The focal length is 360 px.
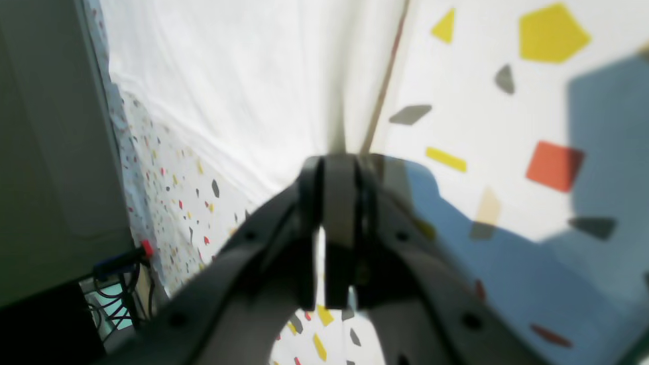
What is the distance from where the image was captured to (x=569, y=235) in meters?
0.090

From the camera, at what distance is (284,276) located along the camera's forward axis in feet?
0.297

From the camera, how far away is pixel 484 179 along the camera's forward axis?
105 mm

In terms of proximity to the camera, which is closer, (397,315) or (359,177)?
(397,315)

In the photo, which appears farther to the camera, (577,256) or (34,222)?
(34,222)

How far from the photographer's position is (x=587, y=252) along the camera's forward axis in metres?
0.087

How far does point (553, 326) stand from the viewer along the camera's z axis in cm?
9.7

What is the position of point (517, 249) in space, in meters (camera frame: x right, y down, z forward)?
(0.056, 0.019, 0.101)

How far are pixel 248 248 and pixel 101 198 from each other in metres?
0.743

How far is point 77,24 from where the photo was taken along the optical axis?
594mm

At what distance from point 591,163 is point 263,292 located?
82 millimetres

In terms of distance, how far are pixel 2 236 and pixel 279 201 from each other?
74.4 centimetres

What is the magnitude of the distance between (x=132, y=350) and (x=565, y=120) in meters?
0.102

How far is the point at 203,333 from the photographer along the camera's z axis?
61 mm

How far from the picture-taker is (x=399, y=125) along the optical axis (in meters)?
0.126

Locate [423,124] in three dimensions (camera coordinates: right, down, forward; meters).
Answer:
(0.032, -0.019, 0.118)

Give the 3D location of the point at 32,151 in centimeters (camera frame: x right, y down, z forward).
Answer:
(-48.2, -5.1, 60.7)

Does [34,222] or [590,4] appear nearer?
[590,4]

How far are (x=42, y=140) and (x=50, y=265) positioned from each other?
23.8 cm

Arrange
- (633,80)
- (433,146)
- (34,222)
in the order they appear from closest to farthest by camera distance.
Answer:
1. (633,80)
2. (433,146)
3. (34,222)

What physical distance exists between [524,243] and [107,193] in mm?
772

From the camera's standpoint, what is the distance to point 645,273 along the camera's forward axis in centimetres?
7.8

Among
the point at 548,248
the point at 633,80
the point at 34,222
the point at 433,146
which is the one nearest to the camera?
the point at 633,80
